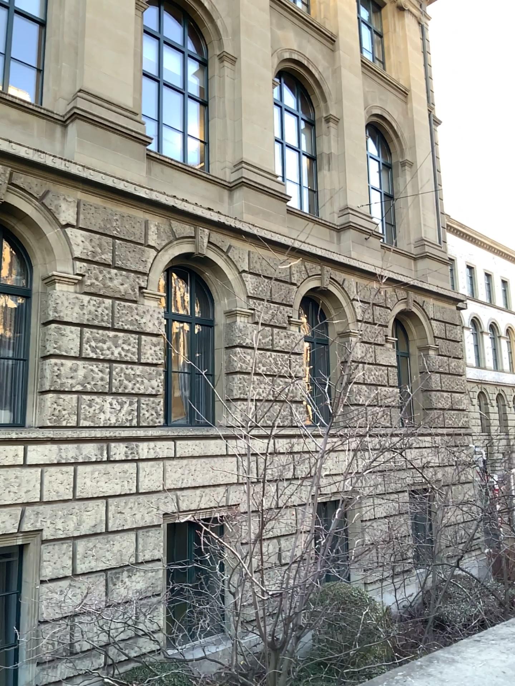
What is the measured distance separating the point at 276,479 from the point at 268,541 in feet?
0.70

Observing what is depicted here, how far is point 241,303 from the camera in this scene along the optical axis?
2.15 metres

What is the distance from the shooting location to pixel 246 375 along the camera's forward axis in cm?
215

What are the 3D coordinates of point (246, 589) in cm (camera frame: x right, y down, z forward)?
(-3, 91, 204)

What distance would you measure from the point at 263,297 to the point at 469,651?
1.45m

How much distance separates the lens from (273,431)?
1.94 meters

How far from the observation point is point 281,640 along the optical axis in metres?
1.98

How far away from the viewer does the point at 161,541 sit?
8.24 ft

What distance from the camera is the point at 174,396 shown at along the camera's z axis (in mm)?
2518

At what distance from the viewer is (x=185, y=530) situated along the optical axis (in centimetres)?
251

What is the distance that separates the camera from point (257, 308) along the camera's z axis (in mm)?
2160

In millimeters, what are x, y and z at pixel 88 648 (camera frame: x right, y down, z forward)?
(-676, 1261, 2293)

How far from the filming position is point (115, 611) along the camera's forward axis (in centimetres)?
235

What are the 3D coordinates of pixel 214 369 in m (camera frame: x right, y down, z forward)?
(-0.16, 0.13, 2.15)
